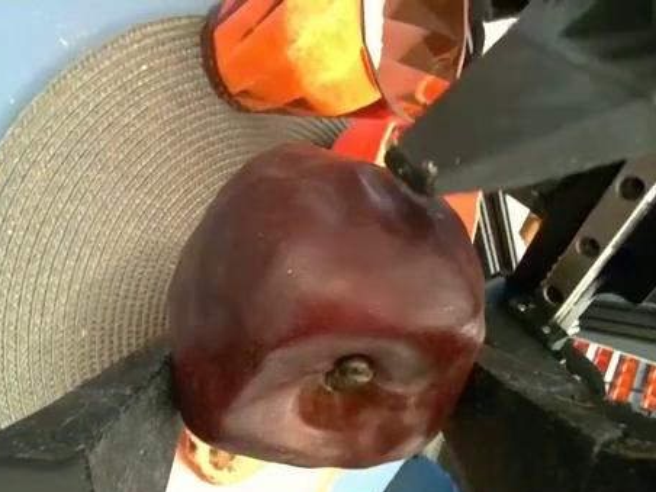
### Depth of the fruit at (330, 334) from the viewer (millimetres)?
roughly 73 mm

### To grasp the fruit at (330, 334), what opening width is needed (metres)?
roughly 0.057 m

